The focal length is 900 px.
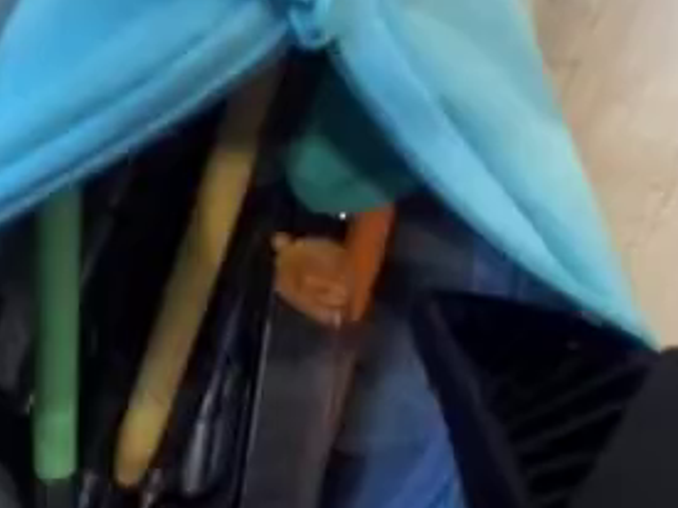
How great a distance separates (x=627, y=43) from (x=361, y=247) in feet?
0.324

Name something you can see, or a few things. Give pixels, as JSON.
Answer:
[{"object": "bag", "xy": [136, 60]}]

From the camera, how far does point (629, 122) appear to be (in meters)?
0.268

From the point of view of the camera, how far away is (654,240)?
0.280 metres

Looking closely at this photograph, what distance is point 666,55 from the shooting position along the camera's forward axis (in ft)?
0.873

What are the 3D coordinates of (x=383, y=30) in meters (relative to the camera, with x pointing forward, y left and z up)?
(0.172, -0.008, 0.042)

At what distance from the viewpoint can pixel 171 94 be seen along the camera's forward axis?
0.522 ft

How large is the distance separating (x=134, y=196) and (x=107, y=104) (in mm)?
51

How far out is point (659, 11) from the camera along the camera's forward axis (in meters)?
0.262

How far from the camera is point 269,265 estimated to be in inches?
8.50

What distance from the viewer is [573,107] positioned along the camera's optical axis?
0.859 ft

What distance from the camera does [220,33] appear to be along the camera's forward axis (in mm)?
161

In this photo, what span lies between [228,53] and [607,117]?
0.140m

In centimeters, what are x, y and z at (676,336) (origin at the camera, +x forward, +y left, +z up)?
(29.0, -10.0, -2.5)
